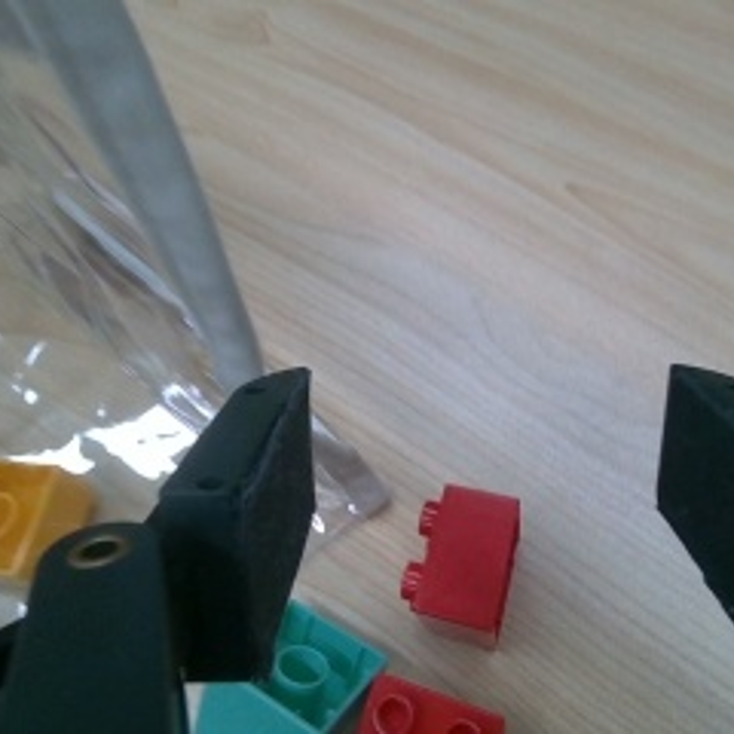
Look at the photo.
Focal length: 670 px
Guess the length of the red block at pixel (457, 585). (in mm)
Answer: 33 mm
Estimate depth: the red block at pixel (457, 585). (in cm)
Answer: 15.2 cm
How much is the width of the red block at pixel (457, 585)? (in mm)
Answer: 20 mm
